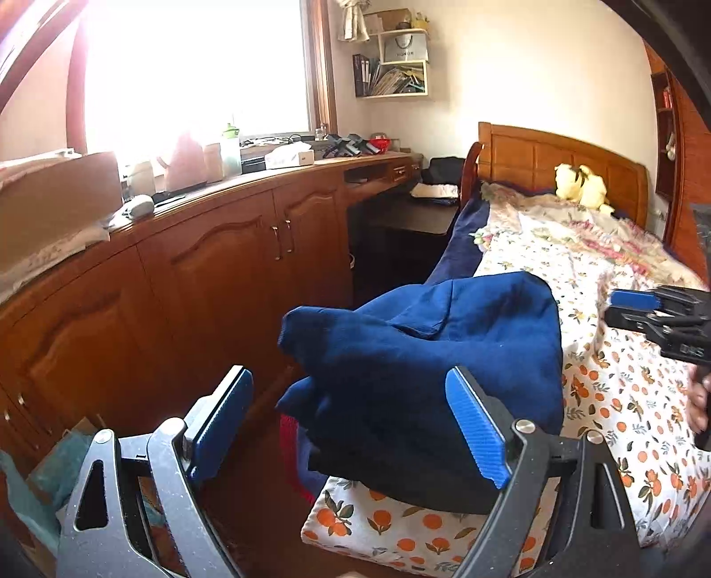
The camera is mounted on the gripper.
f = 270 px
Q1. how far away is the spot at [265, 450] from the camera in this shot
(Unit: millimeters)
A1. Approx. 763 millimeters

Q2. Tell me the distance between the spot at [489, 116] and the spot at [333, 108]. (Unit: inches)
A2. Approx. 43.4 inches

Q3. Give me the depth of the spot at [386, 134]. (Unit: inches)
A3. Approx. 72.5 inches

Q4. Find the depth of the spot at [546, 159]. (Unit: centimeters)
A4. Approx. 131.3 centimeters

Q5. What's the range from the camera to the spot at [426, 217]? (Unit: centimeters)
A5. Approx. 129.8 centimeters

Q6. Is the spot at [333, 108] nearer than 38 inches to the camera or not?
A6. No

